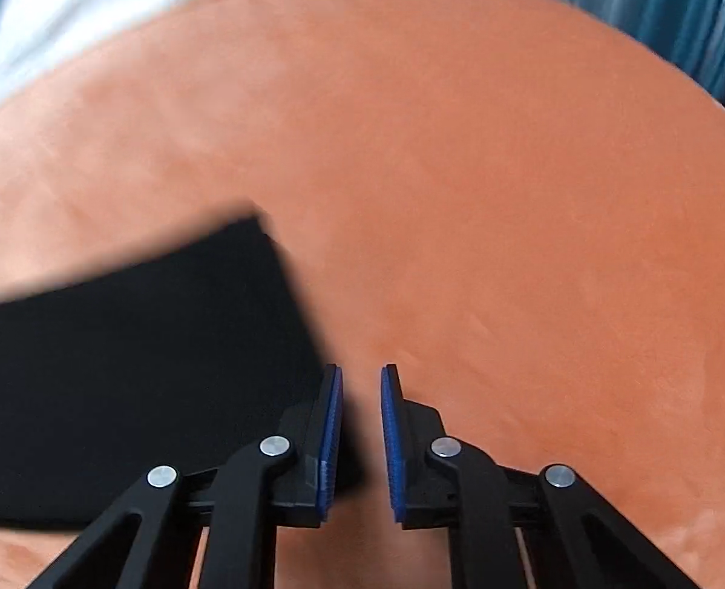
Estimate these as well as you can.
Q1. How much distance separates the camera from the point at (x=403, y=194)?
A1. Approximately 18.4 cm.

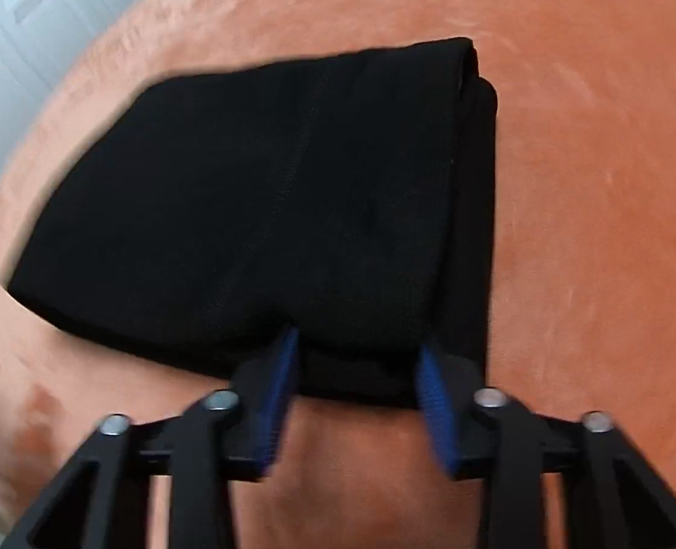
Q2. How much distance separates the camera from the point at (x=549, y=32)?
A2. Approximately 21.6 cm.

